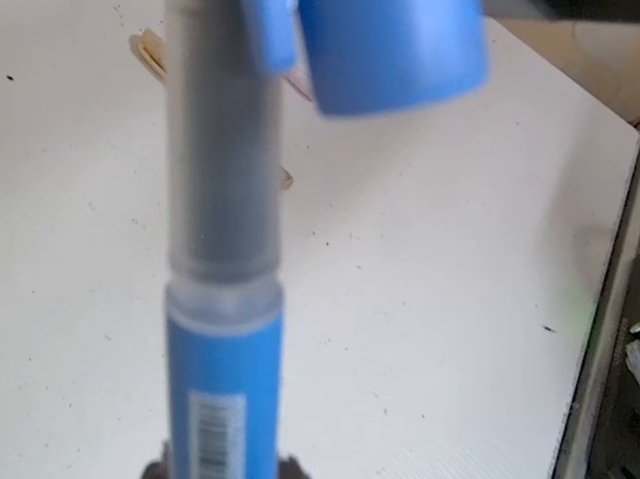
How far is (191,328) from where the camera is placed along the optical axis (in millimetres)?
60

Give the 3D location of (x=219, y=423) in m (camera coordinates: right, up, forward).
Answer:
(-0.010, -0.016, 0.065)

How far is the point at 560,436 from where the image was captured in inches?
16.51

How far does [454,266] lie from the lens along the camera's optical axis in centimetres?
44.7

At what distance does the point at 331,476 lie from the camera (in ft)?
1.109

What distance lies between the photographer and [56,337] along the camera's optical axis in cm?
30.2

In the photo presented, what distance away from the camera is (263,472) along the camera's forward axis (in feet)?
0.229

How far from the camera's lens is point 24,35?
374 millimetres

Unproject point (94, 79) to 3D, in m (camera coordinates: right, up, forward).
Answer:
(-0.141, 0.093, 0.383)

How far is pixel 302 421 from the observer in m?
0.344

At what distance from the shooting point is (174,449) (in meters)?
0.068

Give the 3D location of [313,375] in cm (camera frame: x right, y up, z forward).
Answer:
(-0.7, -6.4, 36.0)
